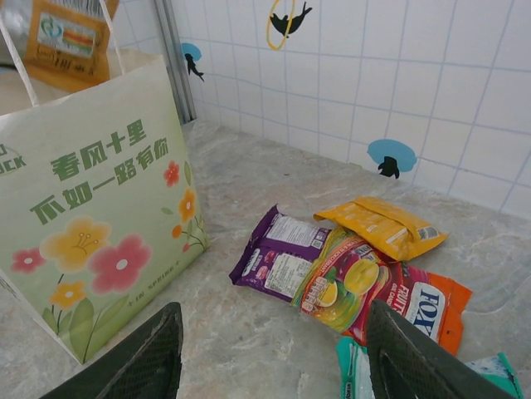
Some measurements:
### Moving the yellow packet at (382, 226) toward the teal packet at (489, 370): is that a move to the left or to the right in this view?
right

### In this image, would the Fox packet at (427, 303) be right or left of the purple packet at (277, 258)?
right

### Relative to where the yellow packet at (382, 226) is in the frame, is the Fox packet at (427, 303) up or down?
down

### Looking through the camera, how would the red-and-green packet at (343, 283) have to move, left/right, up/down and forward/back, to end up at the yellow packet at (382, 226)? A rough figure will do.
6 centimetres right; 6 centimetres up; 5 centimetres forward

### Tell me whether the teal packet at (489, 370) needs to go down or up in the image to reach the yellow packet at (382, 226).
up

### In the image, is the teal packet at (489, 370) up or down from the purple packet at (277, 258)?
down

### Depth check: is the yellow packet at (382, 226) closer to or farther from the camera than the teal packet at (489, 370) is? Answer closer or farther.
farther

